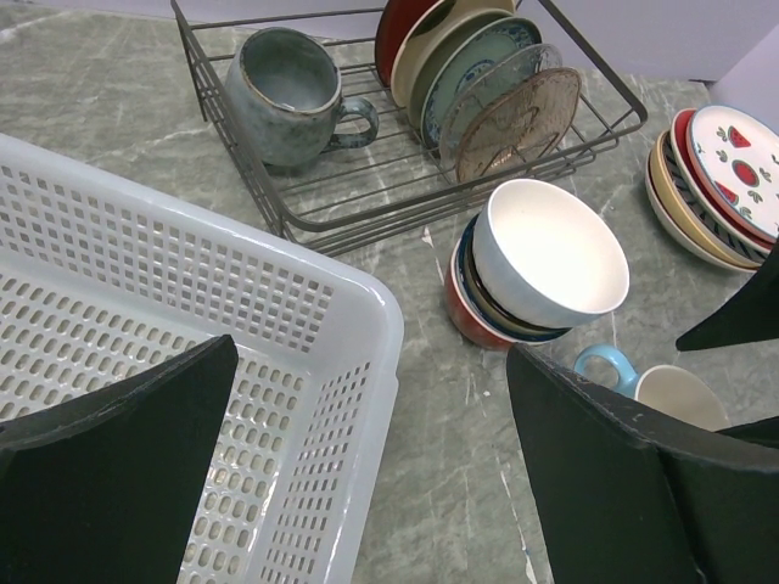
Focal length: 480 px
In this picture, the mug at pixel (x=666, y=388) is left of the gripper or right? Tell me briefly.
Right!
Tell me whether the jaws would still fall short of the mug at pixel (x=666, y=388) once pushed 20 cm along their axis. Return a boolean.
False
Give the depth of the bowl at pixel (x=550, y=260) relative to the camera. Tell me briefly.
36.8 cm, roughly.
sideways move needed to align with the bowl at pixel (x=550, y=260)? Tell me briefly.
Approximately 13.0 cm to the right.
